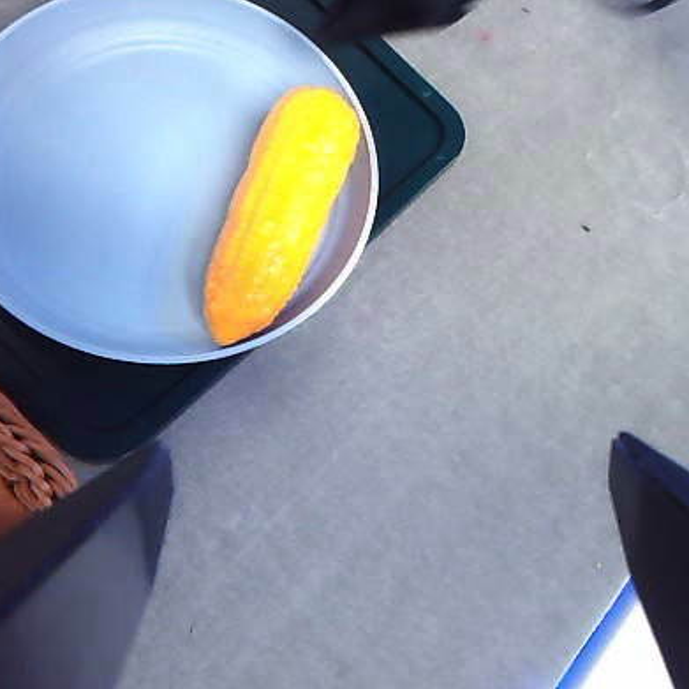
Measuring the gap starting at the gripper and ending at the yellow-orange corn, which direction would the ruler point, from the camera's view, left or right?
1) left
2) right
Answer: 1)
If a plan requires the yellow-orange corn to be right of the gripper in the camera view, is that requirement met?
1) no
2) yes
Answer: 1)
